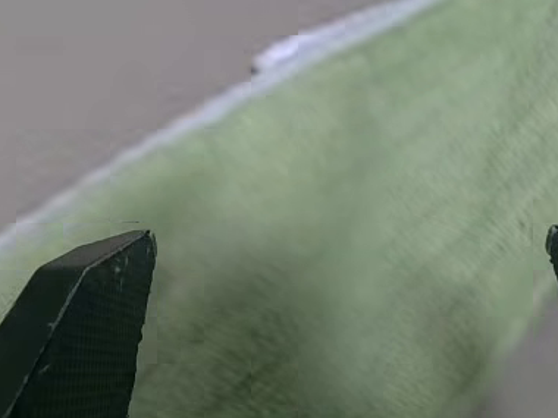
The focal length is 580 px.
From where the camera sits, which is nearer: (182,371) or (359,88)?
(182,371)

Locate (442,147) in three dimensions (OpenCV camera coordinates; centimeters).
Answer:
(4.9, -1.8, 17.1)

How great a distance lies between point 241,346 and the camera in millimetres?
124

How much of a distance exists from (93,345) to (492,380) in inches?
3.80

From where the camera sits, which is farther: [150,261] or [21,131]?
[21,131]

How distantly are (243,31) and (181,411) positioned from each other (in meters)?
0.155

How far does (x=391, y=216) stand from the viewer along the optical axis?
154 mm

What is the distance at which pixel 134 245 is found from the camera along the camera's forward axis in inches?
3.75

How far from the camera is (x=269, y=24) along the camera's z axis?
229mm

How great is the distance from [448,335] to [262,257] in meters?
0.049

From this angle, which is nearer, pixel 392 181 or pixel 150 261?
pixel 150 261

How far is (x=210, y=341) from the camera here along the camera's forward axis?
4.82 inches

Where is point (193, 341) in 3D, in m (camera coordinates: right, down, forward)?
(-0.018, 0.028, 0.122)

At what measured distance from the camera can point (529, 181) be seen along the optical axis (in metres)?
0.171

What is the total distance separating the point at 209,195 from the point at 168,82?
67mm

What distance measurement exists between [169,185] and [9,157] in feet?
0.179

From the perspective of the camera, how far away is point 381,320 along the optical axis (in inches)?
5.42

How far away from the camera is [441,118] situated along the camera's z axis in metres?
0.177

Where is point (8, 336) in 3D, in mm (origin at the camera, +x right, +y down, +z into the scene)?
(-31, 15, 66)

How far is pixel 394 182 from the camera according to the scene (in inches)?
6.31
